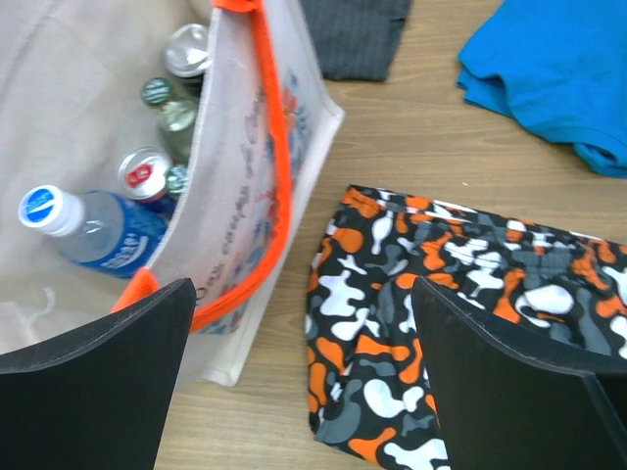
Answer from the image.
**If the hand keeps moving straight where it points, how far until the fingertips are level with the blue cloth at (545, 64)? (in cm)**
Ignoring sideways offset, the blue cloth at (545, 64) is ahead of the fingertips along the gripper's pointing direction by 33.4 centimetres.

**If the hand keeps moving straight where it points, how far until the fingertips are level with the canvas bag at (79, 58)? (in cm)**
Ignoring sideways offset, the canvas bag at (79, 58) is ahead of the fingertips along the gripper's pointing direction by 22.2 centimetres.

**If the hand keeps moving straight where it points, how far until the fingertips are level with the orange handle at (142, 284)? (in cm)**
Ignoring sideways offset, the orange handle at (142, 284) is ahead of the fingertips along the gripper's pointing direction by 1.8 centimetres.

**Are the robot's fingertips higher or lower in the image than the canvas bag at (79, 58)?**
The robot's fingertips are lower in the image.

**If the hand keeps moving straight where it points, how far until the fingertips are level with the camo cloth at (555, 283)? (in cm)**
Ignoring sideways offset, the camo cloth at (555, 283) is ahead of the fingertips along the gripper's pointing direction by 11.0 centimetres.

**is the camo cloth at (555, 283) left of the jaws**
nope

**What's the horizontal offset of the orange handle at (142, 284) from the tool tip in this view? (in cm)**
Seen from the wrist camera, the orange handle at (142, 284) is offset from the fingertips by 7.5 centimetres left.

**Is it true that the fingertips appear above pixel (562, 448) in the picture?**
Yep.

